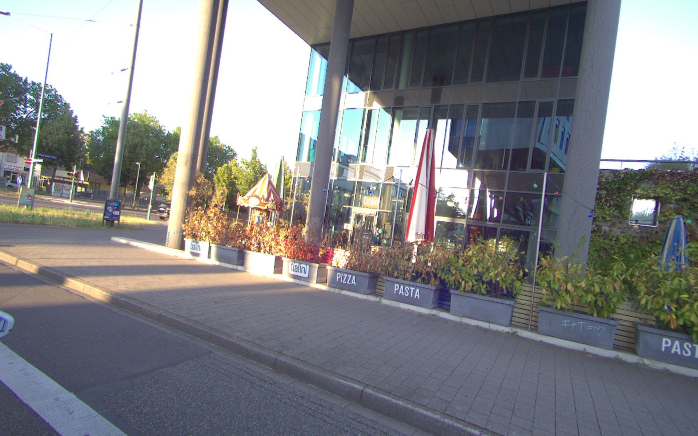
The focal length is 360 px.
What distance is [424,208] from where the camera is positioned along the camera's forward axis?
10440 mm

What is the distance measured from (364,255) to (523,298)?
10.1 feet

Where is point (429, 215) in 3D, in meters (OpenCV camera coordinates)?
(2.33, -0.36, 10.66)

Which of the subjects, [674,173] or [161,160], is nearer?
[674,173]

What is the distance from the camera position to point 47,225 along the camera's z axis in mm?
14405

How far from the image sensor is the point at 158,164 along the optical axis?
210ft

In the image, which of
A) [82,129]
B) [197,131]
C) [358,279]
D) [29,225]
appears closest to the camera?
[358,279]

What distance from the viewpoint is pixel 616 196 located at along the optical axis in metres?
16.5

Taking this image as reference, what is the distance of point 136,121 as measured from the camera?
2307 inches

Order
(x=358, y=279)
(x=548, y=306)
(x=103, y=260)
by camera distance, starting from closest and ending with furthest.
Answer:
(x=548, y=306)
(x=358, y=279)
(x=103, y=260)

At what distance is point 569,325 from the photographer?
5.39 m

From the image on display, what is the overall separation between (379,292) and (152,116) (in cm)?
7576

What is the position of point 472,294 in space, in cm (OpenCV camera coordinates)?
(217, 115, 640)

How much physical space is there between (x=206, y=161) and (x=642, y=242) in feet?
61.6

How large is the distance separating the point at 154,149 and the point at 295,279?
218 feet

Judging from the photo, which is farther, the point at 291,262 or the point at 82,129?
the point at 82,129

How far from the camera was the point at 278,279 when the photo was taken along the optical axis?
8.21m

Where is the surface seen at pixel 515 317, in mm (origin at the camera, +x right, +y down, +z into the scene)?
(2840, 1494, 6184)

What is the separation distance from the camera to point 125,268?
7.46 meters

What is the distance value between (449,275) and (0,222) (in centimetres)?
1624

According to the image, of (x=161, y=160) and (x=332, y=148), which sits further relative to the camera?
(x=161, y=160)

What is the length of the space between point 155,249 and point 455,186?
37.2 feet

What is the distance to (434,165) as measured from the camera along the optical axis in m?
10.7
